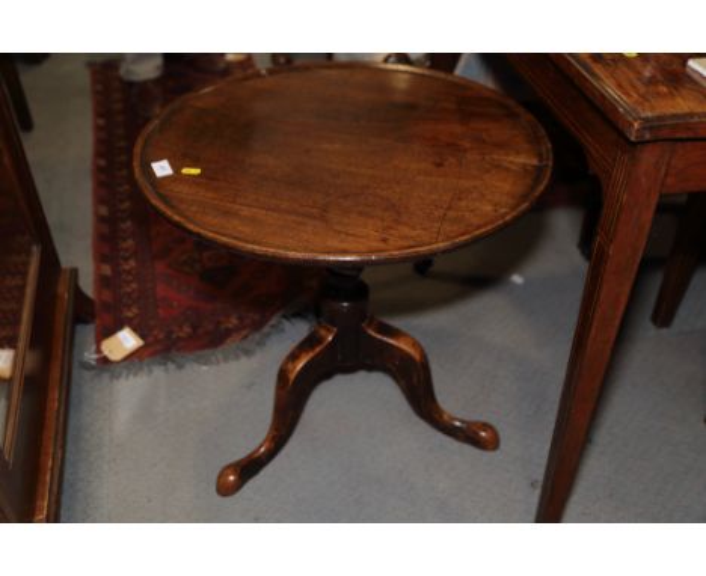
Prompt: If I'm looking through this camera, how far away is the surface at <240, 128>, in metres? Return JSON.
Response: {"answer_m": 2.01}

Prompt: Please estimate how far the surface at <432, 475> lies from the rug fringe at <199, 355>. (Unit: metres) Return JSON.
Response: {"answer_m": 0.60}

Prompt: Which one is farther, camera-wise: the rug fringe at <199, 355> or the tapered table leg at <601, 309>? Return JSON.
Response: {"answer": "rug fringe"}

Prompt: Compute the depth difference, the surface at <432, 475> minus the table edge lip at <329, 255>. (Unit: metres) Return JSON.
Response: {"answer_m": 0.55}

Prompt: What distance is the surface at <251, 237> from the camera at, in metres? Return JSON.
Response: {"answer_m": 1.76}

